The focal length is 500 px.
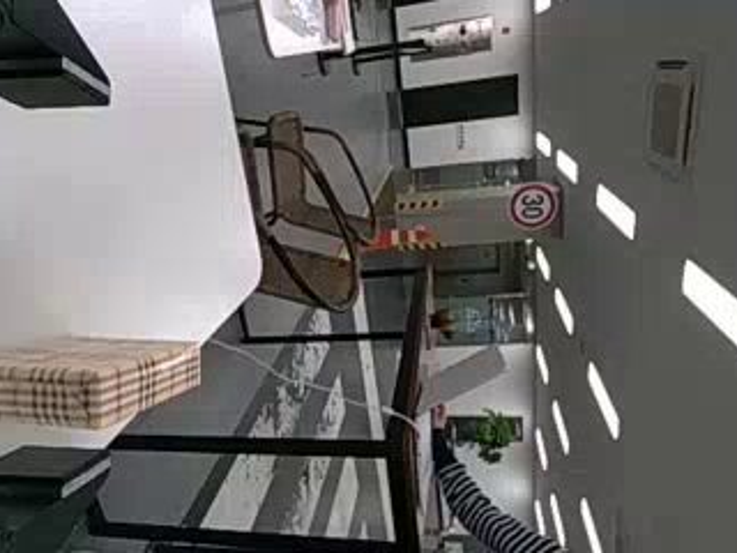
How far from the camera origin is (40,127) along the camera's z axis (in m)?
0.346

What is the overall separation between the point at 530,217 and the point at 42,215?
489.4 cm

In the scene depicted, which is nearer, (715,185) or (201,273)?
(201,273)

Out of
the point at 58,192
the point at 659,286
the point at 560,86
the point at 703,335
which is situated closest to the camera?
the point at 58,192

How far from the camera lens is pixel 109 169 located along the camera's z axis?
417 millimetres

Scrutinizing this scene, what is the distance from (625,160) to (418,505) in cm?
470.3

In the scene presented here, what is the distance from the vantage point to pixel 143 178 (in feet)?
1.512

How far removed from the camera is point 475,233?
835.8cm

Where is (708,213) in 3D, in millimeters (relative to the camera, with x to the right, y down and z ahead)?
(2213, -415, 3341)

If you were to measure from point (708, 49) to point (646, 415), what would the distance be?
9.876ft

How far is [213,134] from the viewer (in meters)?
0.594

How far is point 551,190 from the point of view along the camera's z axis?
15.692 feet

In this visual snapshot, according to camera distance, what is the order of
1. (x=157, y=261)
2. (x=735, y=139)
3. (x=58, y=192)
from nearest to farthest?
(x=58, y=192) < (x=157, y=261) < (x=735, y=139)

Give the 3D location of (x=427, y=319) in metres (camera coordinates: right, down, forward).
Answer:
(0.200, 0.147, 1.740)

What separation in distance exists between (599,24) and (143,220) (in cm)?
628.8

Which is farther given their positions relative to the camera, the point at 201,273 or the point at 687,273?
the point at 687,273

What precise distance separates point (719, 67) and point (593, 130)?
2802 millimetres

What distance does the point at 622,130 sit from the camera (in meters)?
4.900

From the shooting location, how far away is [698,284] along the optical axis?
3478 millimetres

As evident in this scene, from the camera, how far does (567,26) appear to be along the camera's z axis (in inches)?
268.75

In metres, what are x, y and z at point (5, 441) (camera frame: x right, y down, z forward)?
(-0.233, 0.106, 0.308)

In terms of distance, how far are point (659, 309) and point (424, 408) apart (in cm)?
368.9

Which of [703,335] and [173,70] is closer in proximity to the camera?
[173,70]
